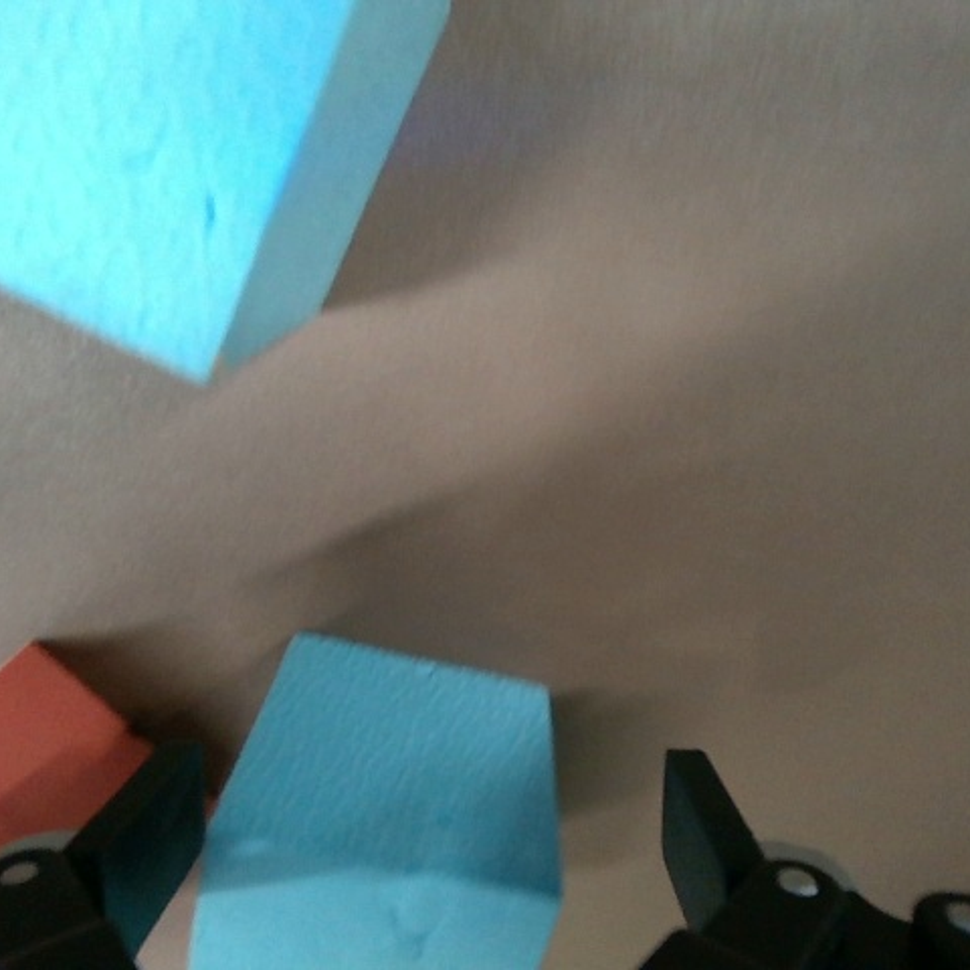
fingertips to the light blue block at (386, 799) (cm):
3.0
